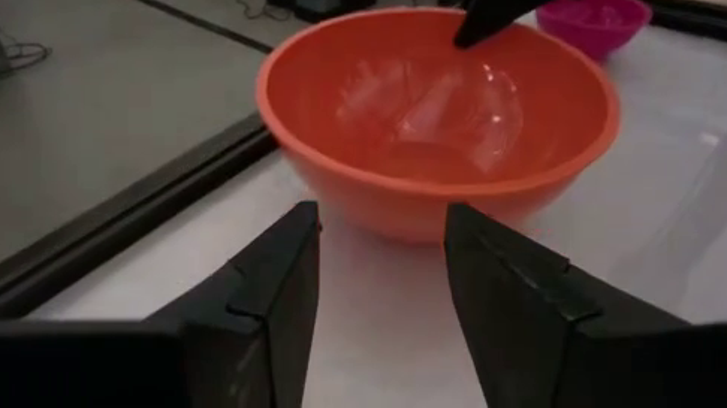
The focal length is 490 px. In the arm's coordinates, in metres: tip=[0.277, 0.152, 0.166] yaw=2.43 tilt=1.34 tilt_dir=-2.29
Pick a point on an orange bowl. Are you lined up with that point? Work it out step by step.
Orange bowl: pixel (442, 115)
Where the gripper would land if lowered vertically: below the image
Offset right in the image ≈ 0.066 m
Offset up in the image ≈ 0.257 m
Image right, in the arm's axes = (cos(yaw), sin(yaw)) = (cos(2.43), sin(2.43)) = (-0.757, 0.653)
Image up, in the arm's axes = (-sin(yaw), cos(yaw)) = (-0.653, -0.757)
Move = offset right × image right + offset up × image up = 0.066 × (-0.757, 0.653) + 0.257 × (-0.653, -0.757) = (-0.218, -0.151) m
Goal = tip + move = (0.277, 0.152) + (-0.218, -0.151) = (0.059, 0.001) m
Length of the move = √((-0.218)² + (-0.151)²) = 0.265 m
Lined up (within 0.02 m)? 0.265 ≥ 0.02, so no
